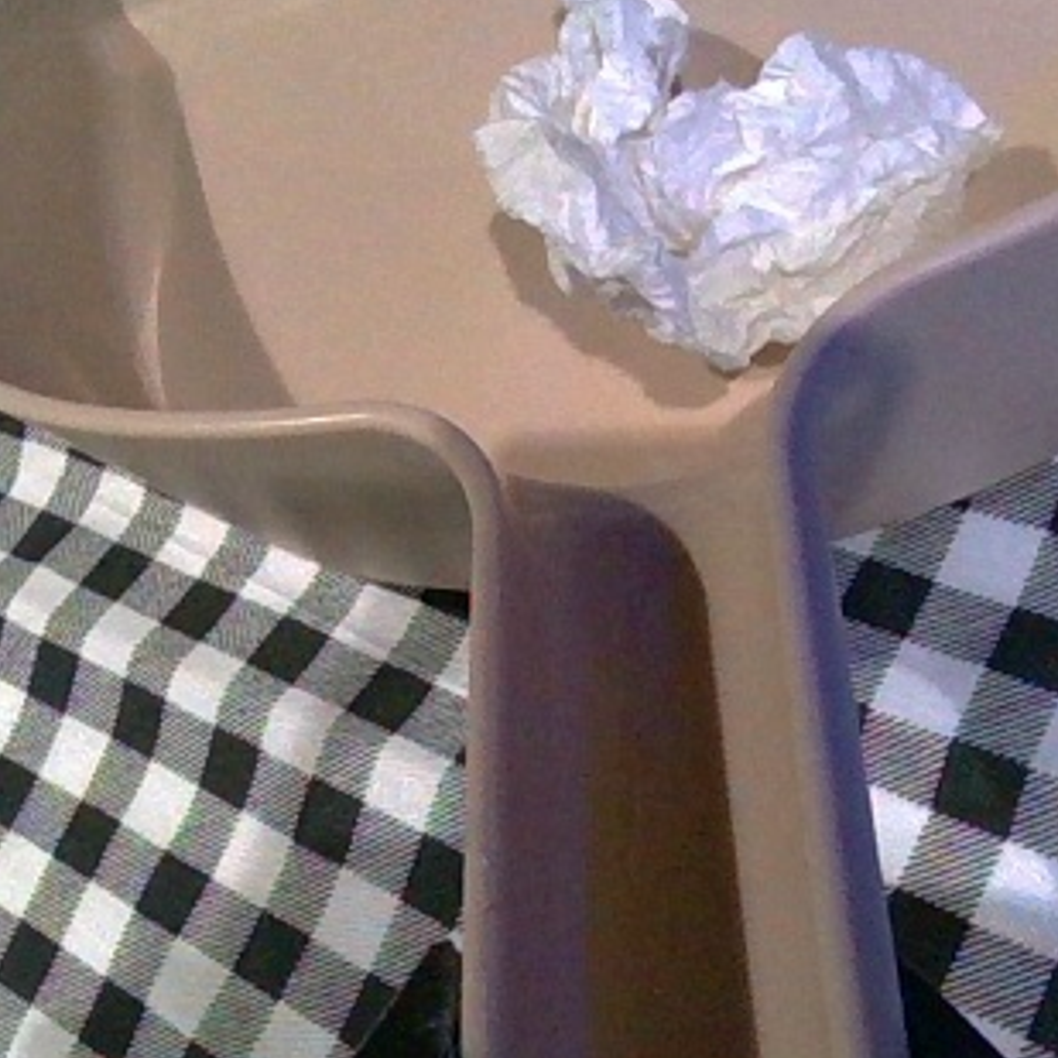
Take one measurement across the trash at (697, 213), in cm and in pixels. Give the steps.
Physical size ≈ 3.9 cm
Edges: (643, 321), (783, 42)
Apparent size = √((783 − 643)² + (321 − 42)²) = 312 px
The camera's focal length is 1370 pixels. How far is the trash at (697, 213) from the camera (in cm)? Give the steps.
Depth = focal length × physical size / apparent size = 1370 × 3.9 / 312 = 17.1 cm
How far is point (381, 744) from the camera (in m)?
0.198
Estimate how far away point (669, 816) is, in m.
0.105
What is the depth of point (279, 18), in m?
0.233
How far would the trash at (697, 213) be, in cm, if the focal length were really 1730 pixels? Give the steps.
Depth = focal length × physical size / apparent size = 1730 × 3.9 / 312 = 21.6 cm
